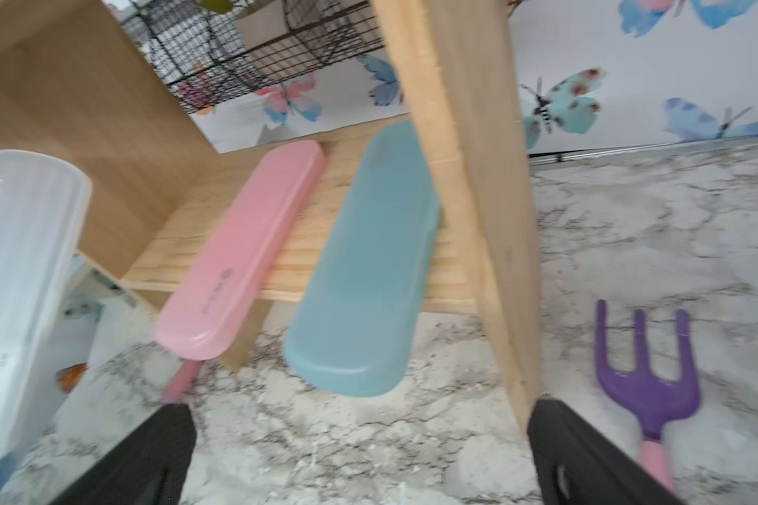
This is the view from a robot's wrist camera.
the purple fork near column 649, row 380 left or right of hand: right
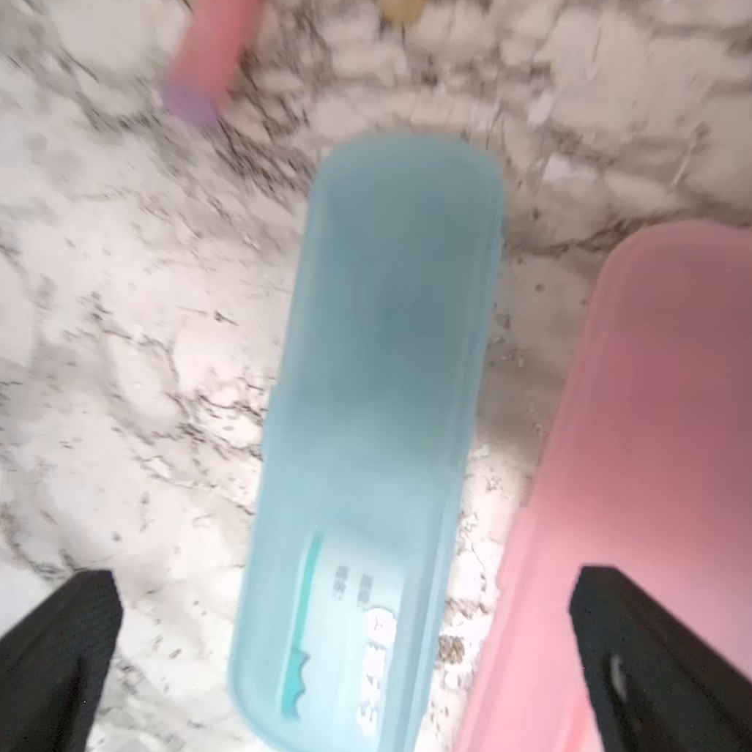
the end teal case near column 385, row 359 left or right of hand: right
